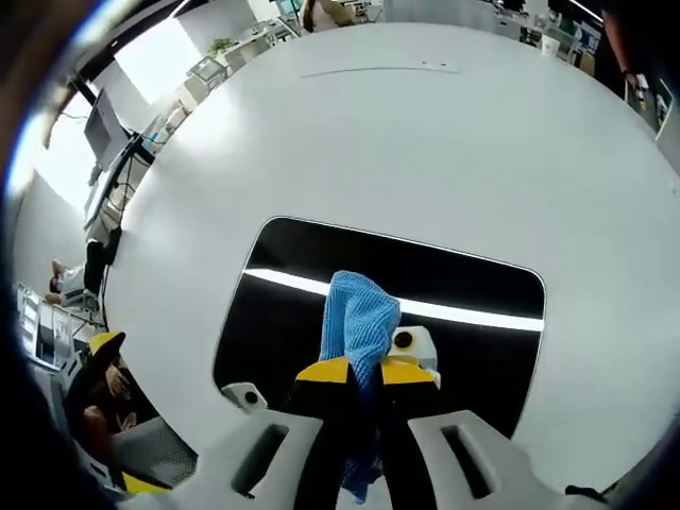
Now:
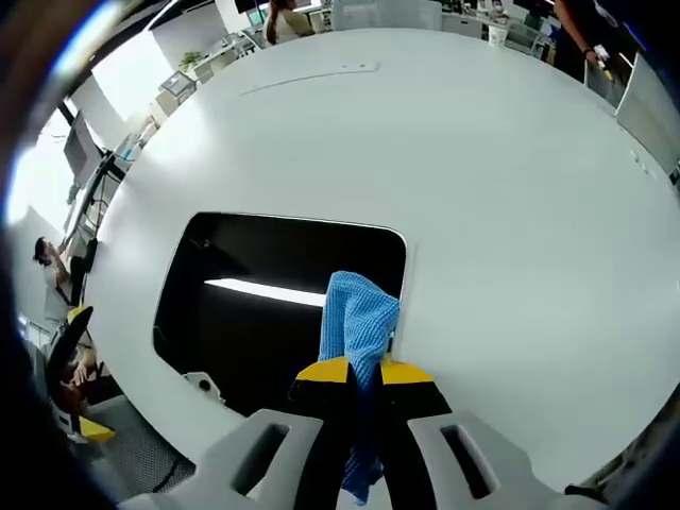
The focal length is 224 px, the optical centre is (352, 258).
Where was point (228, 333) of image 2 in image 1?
hidden
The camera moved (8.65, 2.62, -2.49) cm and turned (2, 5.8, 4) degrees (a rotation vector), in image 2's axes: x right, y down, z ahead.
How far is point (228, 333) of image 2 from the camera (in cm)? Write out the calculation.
Same point in image 1: hidden, so can't triangulate
Estimated depth ≈ 14.8 cm
